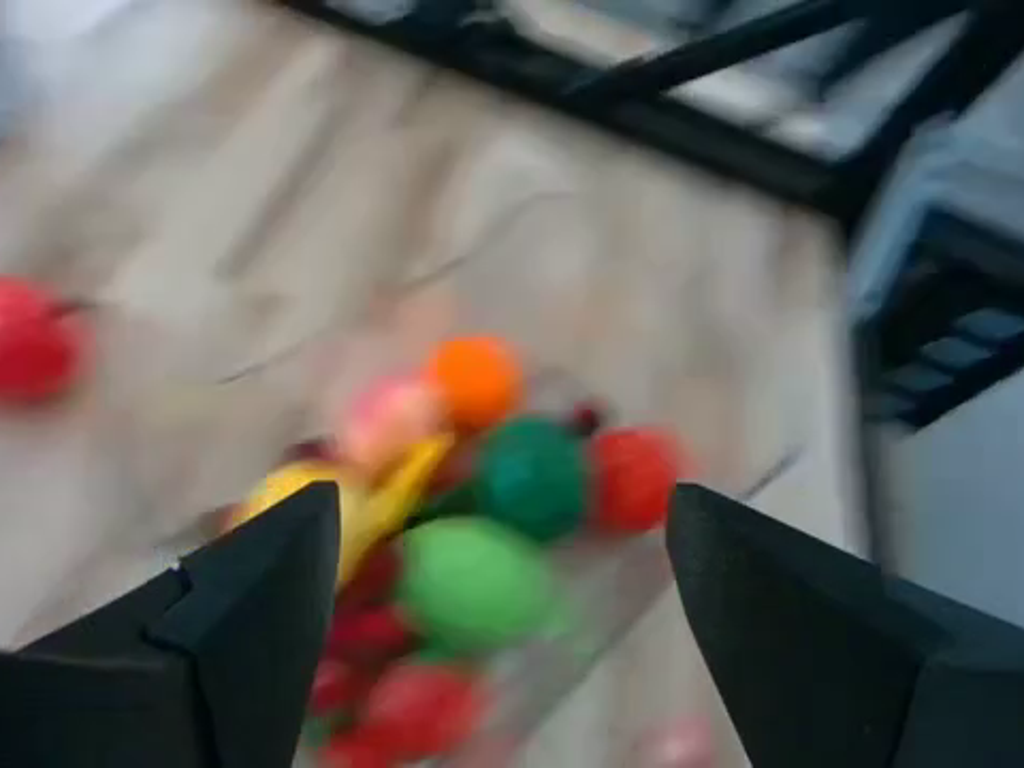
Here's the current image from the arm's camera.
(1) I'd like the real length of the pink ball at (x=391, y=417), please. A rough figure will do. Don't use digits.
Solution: fifty-six millimetres
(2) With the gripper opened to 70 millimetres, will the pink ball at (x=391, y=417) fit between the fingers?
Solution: yes
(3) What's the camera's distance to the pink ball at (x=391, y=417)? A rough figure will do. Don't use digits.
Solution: three hundred eighteen millimetres
